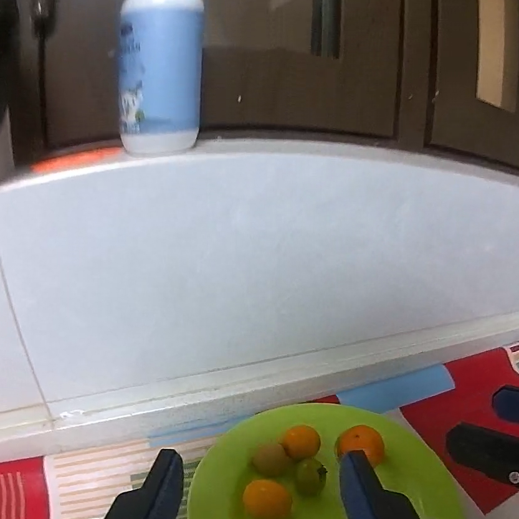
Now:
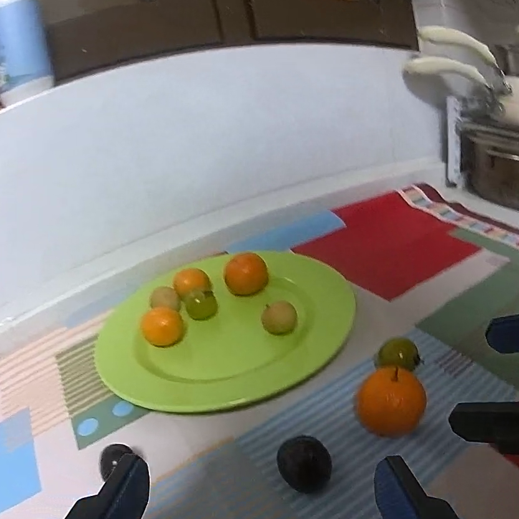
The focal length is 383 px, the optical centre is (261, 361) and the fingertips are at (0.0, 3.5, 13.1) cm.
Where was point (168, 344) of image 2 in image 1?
out of view
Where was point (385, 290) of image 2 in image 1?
[484, 497]
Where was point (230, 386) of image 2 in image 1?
out of view
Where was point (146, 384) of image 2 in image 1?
out of view
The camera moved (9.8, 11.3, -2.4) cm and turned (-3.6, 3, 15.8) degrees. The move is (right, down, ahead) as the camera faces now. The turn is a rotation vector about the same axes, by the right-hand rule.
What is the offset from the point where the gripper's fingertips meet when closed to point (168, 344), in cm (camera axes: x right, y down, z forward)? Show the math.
In image 1: out of view, so can't triangulate
Depth ≈ 30.4 cm
Right of the camera ≈ -7.6 cm
Down from the camera ≈ -1.4 cm
Offset = (right, down, depth) − fingertips = (-7.6, -1.4, 30.4) − (0.0, 3.5, 13.1) = (-7.6, -4.9, 17.3) cm
Between the fingers? no
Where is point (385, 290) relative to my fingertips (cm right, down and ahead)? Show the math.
In image 1: (484, 497)
Lens distortion: too large to triangulate
Depth ≈ 33.1 cm
Right of the camera ≈ 11.3 cm
Down from the camera ≈ -6.4 cm
Offset = (right, down, depth) − fingertips = (11.3, -6.4, 33.1) − (0.0, 3.5, 13.1) = (11.3, -9.9, 20.0) cm
Between the fingers? no
